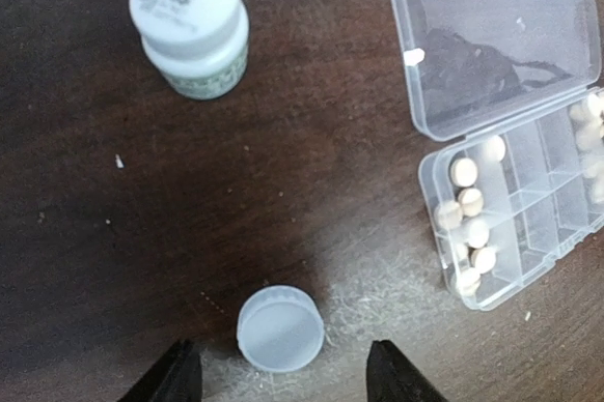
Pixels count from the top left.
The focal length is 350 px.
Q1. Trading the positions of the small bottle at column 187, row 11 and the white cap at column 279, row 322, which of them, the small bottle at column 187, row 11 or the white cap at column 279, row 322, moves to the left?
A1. The white cap.

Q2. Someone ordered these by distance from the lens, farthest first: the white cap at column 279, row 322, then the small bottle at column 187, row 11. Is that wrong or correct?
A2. Correct.

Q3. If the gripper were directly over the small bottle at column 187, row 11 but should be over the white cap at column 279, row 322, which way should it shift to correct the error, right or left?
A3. Right.

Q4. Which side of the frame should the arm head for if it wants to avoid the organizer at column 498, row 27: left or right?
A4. Left.

